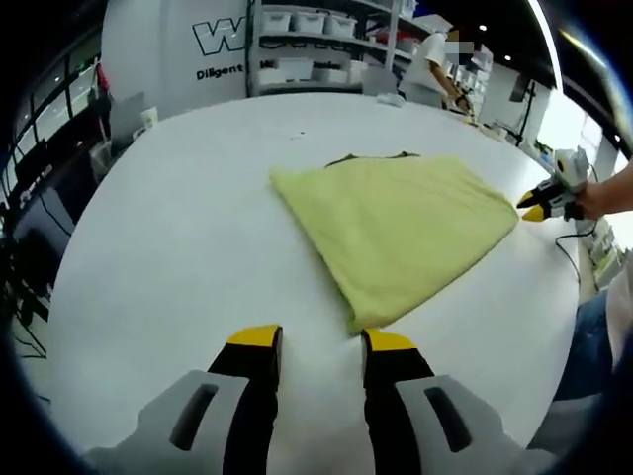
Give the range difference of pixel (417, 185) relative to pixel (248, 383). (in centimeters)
21.6 cm
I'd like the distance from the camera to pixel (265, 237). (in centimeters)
19.0 cm
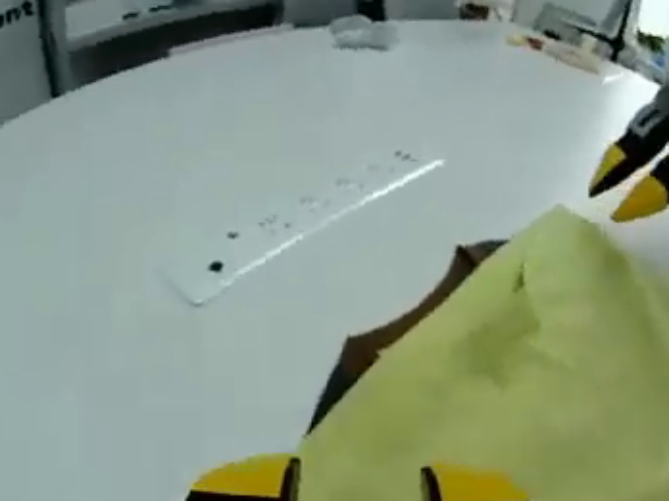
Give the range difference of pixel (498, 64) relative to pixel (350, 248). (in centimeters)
51.0 cm
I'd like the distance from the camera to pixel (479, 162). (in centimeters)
41.3 cm
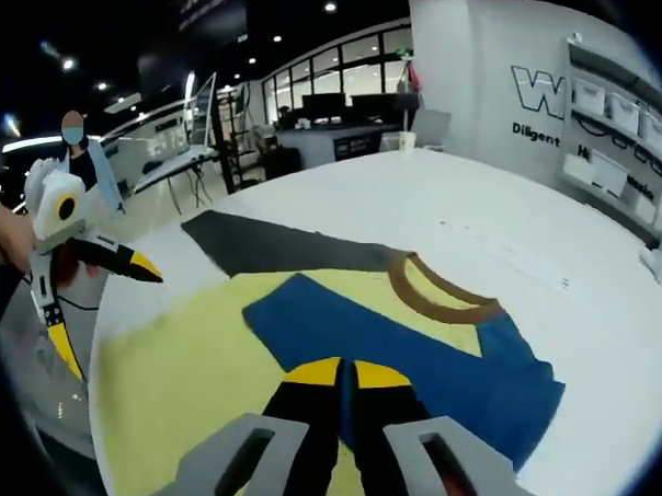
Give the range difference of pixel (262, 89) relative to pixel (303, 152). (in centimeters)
254.1 cm
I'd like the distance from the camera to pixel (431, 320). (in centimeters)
19.7 cm
